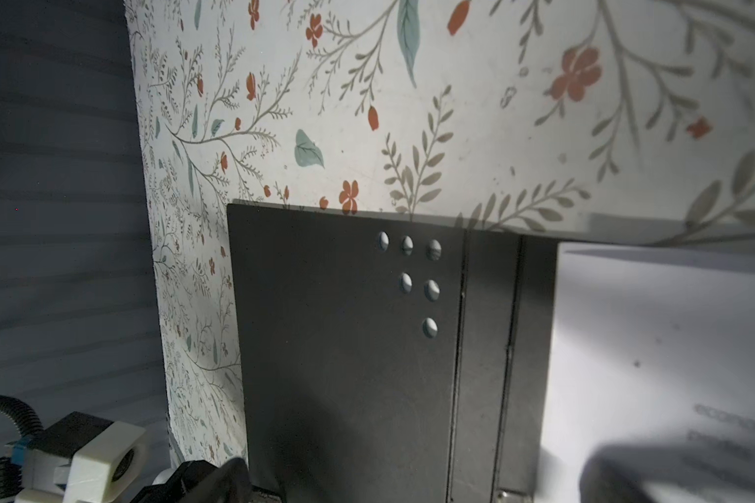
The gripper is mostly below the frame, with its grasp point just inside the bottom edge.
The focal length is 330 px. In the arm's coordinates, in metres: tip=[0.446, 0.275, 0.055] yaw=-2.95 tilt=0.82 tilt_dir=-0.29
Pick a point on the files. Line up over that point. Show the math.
Files: at (702, 333)
Where the gripper would land: (489, 420)
Offset right in the picture ≈ 0.058 m
Offset up in the picture ≈ 0.042 m
Picture right, in the arm's axes = (cos(yaw), sin(yaw)) = (cos(-2.95), sin(-2.95)) = (-0.982, -0.190)
Picture up, in the arm's axes = (-sin(yaw), cos(yaw)) = (0.190, -0.982)
Move = offset right × picture right + offset up × picture up = 0.058 × (-0.982, -0.190) + 0.042 × (0.190, -0.982) = (-0.049, -0.052) m
Target = tip + move = (0.446, 0.275) + (-0.049, -0.052) = (0.397, 0.223) m
Distance to move = √((-0.049)² + (-0.052)²) = 0.071 m
Already lined up (within 0.02 m)? 0.071 ≥ 0.02, so no
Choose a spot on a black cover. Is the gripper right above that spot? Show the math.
Black cover: at (350, 358)
Where the gripper would land: (489, 420)
Offset right in the picture ≈ -0.083 m
Offset up in the picture ≈ 0.005 m
Picture right, in the arm's axes = (cos(yaw), sin(yaw)) = (cos(-2.95), sin(-2.95)) = (-0.982, -0.190)
Picture up, in the arm's axes = (-sin(yaw), cos(yaw)) = (0.190, -0.982)
Move = offset right × picture right + offset up × picture up = -0.083 × (-0.982, -0.190) + 0.005 × (0.190, -0.982) = (0.082, 0.011) m
Target = tip + move = (0.446, 0.275) + (0.082, 0.011) = (0.528, 0.286) m
Distance to move = √(0.082² + 0.011²) = 0.083 m
Lined up (within 0.02 m)? 0.083 ≥ 0.02, so no
